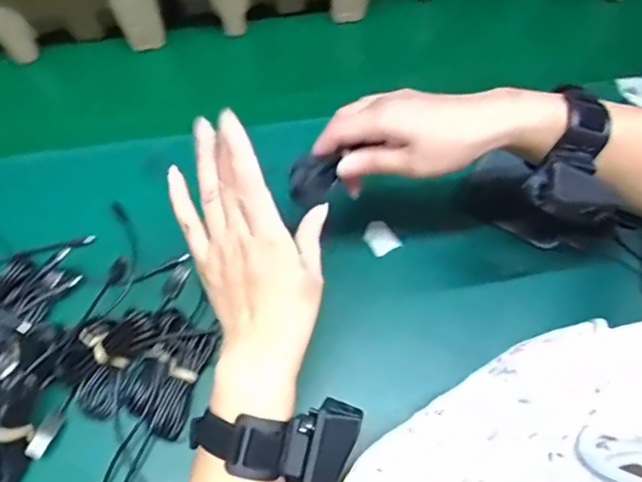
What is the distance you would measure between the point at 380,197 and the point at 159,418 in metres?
0.275

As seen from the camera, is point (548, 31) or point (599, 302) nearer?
point (599, 302)

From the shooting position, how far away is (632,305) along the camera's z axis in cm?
48.3

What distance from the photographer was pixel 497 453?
0.865 ft

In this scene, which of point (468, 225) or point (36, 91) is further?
point (36, 91)

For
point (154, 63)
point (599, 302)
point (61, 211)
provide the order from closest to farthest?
point (599, 302), point (61, 211), point (154, 63)

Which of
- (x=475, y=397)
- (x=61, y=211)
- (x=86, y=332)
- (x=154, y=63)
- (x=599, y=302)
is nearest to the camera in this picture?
(x=475, y=397)

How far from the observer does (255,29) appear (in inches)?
24.24

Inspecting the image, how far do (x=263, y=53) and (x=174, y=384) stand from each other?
38.6 cm

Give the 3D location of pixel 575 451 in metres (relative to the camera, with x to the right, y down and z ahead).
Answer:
(0.112, 0.093, 0.242)

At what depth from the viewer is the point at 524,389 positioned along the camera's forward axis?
29.9 centimetres

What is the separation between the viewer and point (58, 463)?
0.425m

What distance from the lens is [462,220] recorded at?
52.1 centimetres

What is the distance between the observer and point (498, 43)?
68.3 cm

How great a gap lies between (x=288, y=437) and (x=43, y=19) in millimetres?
526

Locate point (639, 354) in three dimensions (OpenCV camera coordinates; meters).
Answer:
(0.168, 0.060, 0.287)

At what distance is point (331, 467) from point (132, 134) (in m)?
0.513

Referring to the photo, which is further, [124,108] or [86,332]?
[124,108]

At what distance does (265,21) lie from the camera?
2.014 ft

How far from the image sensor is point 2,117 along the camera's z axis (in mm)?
663

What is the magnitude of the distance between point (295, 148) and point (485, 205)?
0.668ft

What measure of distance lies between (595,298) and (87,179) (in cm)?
50.6

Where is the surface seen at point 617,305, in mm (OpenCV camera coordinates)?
(263, 57, 484)
